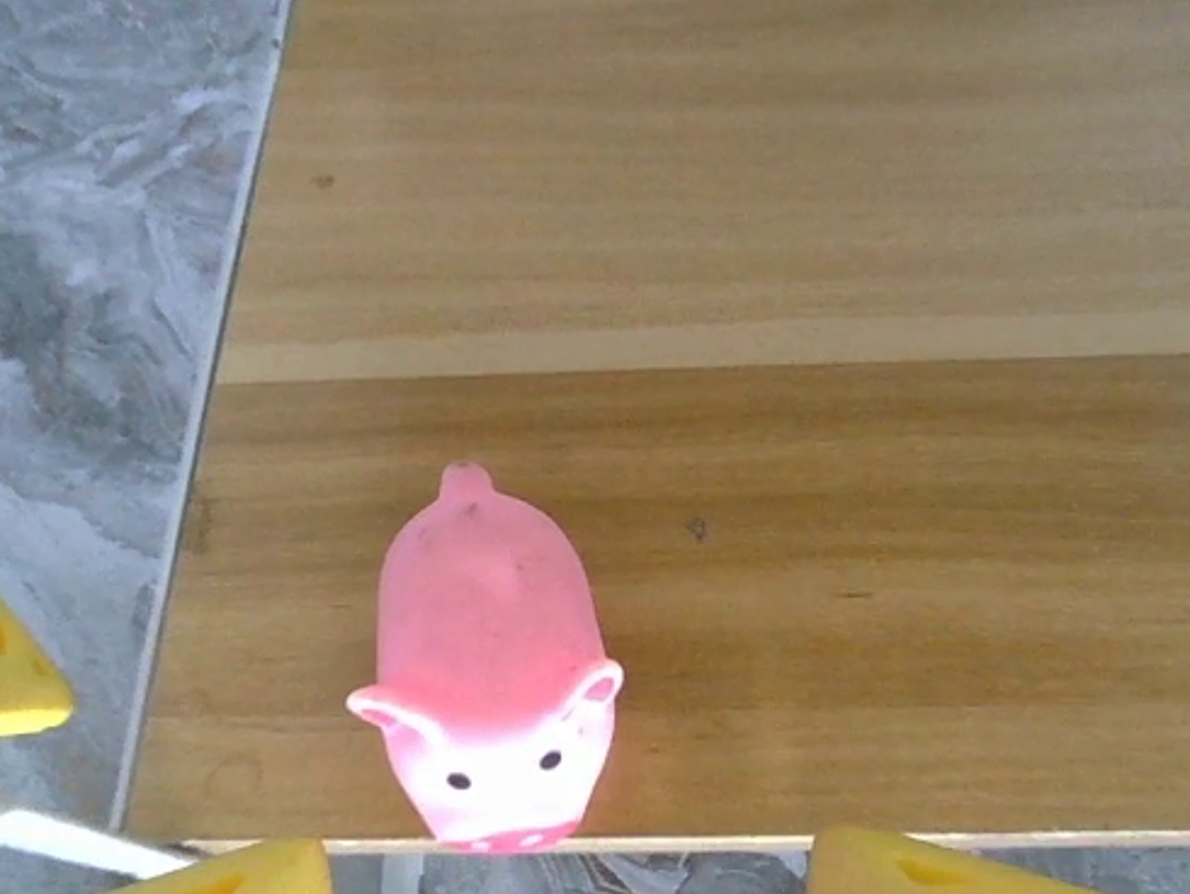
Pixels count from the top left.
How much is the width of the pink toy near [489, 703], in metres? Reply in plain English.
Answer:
For the pink toy near [489, 703], the width is 0.031 m.
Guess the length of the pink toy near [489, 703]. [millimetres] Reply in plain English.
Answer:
Judging from the image, the pink toy near [489, 703] is about 44 mm long.
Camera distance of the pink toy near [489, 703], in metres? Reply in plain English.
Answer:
The pink toy near [489, 703] is at a depth of 0.113 m.
